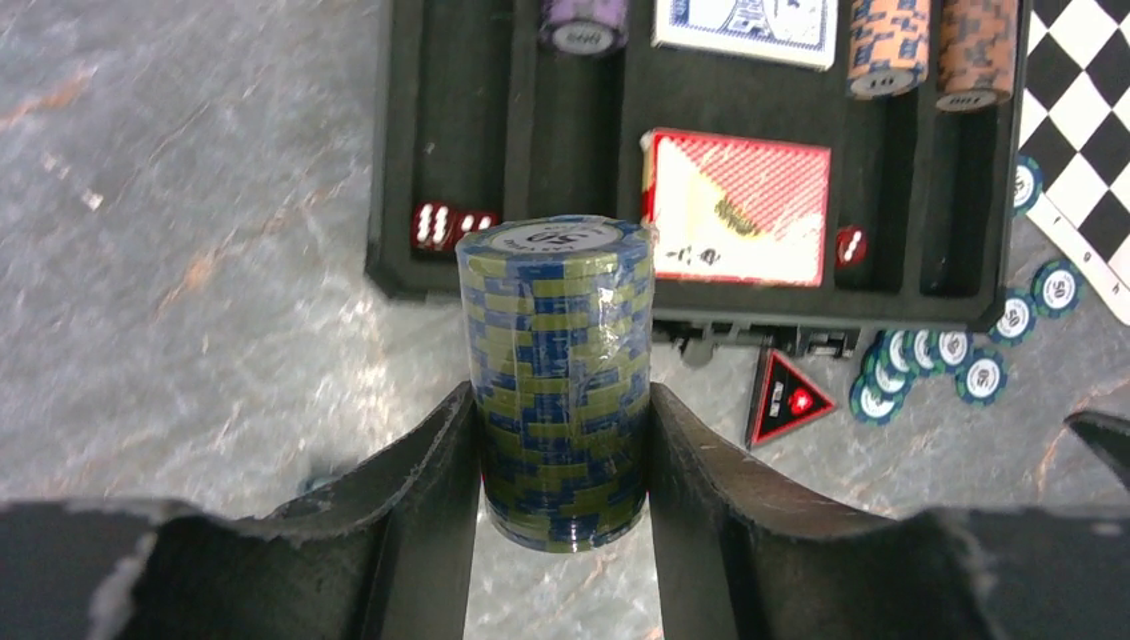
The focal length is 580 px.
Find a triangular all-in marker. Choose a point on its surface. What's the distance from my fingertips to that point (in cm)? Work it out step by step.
Where the fingertips would meet: at (566, 394), depth ≈ 14.9 cm
Triangular all-in marker: at (790, 400), depth ≈ 35.7 cm
Ahead = object depth − fingertip depth = 35.7 − 14.9 = 20.8 cm
Right of the fingertips ≈ 13.7 cm
Down from the fingertips ≈ 3.0 cm
Total distance = √(ahead² + right² + down²) = √(20.8² + 13.7² + 3.0²) = 25.1 cm
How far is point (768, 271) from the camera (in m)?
0.272
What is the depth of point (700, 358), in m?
0.305
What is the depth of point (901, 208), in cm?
30.0
